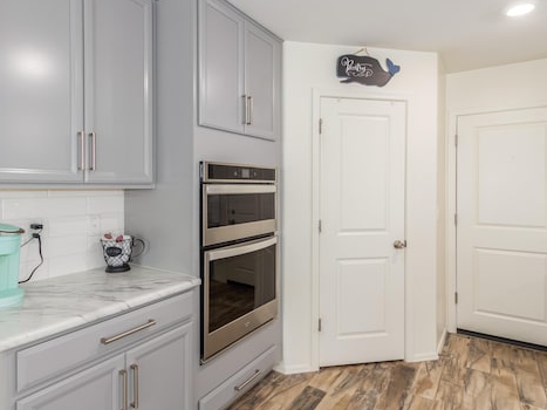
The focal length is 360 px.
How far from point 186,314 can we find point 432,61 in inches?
100

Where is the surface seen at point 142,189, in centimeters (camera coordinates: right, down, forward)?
(-74, -9, 200)

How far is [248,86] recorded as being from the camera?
86.7 inches

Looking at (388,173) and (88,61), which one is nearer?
(88,61)

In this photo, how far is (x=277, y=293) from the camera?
2.56m

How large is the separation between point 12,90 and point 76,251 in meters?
0.90

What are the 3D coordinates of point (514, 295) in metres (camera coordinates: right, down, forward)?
(2.06, 0.77, 3.26)

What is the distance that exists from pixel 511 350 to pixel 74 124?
3.65 m

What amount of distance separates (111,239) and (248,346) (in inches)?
41.6

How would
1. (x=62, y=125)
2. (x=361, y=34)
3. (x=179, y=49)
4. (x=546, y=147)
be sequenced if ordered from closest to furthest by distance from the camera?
(x=62, y=125)
(x=179, y=49)
(x=361, y=34)
(x=546, y=147)

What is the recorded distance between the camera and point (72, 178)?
5.09 feet

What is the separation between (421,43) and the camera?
2652mm

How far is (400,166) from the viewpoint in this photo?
2.80m

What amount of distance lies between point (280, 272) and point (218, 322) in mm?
727

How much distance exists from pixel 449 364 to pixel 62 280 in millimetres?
2765

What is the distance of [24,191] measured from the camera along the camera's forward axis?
1672mm

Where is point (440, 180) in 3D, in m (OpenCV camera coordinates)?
(1.41, -0.21, 3.15)

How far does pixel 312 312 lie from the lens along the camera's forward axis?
2705mm

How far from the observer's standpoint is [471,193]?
11.0 feet

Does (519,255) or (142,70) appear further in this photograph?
(519,255)

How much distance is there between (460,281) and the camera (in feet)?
11.4

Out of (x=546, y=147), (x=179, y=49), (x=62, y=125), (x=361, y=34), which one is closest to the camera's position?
(x=62, y=125)

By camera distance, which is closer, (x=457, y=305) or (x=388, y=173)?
(x=388, y=173)
